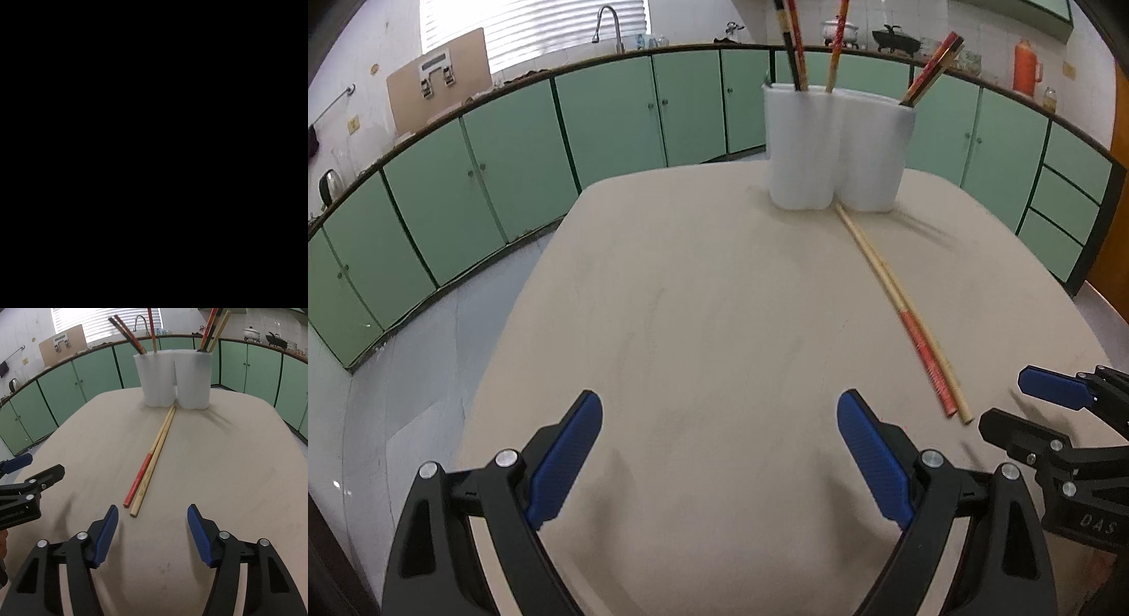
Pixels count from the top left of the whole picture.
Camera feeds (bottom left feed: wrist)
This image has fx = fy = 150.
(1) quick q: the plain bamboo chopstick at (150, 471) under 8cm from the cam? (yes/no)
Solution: No
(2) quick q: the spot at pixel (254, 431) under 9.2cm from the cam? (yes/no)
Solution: No
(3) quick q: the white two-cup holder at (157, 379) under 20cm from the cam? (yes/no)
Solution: No
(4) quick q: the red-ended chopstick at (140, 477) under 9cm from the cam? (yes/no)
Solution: No
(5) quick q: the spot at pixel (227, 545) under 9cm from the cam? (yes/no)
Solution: Yes
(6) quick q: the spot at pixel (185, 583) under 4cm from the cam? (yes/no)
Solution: No
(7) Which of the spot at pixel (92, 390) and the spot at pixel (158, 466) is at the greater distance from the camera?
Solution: The spot at pixel (92, 390)
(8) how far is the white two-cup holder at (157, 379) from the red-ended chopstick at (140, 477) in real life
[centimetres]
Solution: 20.1cm
